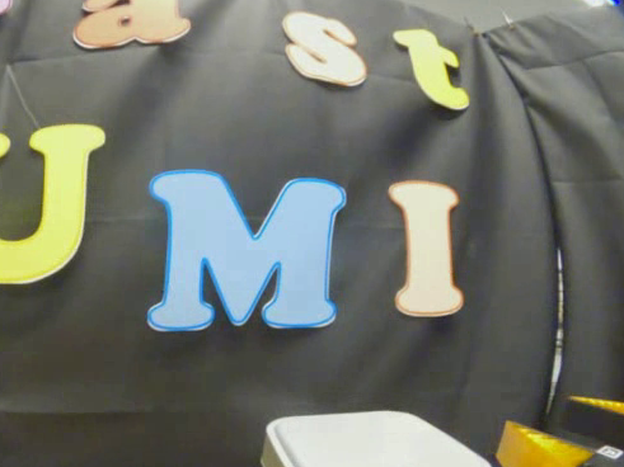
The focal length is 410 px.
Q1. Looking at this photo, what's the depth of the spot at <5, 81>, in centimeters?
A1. 62.4 centimeters

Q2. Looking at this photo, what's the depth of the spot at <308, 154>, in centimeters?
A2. 80.3 centimeters

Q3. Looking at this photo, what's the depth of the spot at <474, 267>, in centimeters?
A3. 89.4 centimeters

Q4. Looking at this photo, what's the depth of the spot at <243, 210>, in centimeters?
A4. 72.8 centimeters

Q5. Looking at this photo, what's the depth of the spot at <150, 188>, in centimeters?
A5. 68.6 centimeters

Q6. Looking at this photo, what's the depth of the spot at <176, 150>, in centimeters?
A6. 71.5 centimeters

